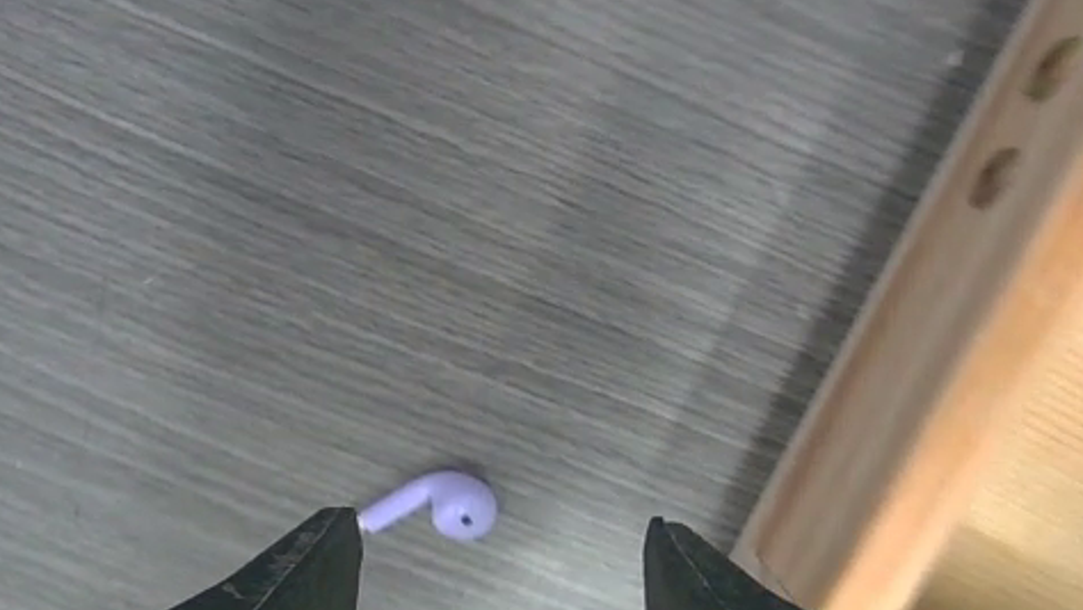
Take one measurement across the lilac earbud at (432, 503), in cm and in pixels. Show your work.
Actual size ≈ 2.8 cm
Edge pixels: (379, 498), (497, 509)
Apparent size = √((497 - 379)² + (509 - 498)²) = 119 px
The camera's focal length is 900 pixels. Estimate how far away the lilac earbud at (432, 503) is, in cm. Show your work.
Depth = focal length · actual size / apparent size = 900 · 2.8 / 119 = 21.2 cm
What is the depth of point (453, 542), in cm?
21.6
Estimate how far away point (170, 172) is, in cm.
19.6
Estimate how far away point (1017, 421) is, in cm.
15.8
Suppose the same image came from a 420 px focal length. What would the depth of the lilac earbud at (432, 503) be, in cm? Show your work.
Depth = focal length · actual size / apparent size = 420 · 2.8 / 119 = 9.9 cm
